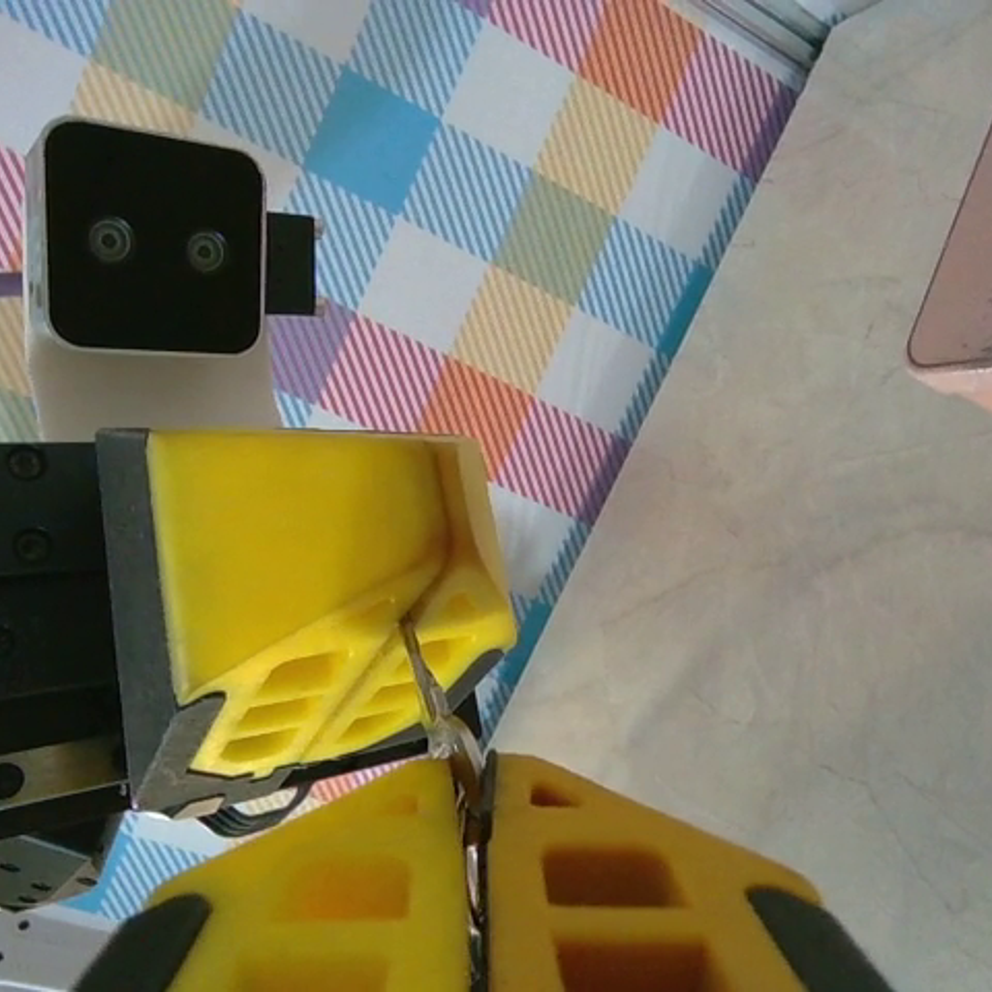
1. What is the separation between the fingertips and the key at (470, 811)?
0.017 m
